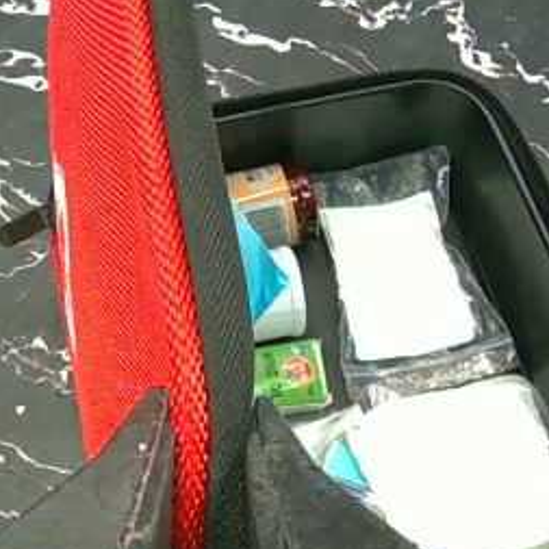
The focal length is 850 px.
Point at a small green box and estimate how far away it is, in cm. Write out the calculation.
Position in the image: (289, 367)
Edges: (286, 344), (296, 413)
Apparent size = sqrt((296 - 286)**2 + (413 - 344)**2) = 70 px
Real size ~ 3.4 cm
Depth = focal length * real size / apparent size = 850 * 3.4 / 70 = 41.3 cm
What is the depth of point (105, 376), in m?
0.149
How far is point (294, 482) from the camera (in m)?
0.101
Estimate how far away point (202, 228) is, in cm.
13.0
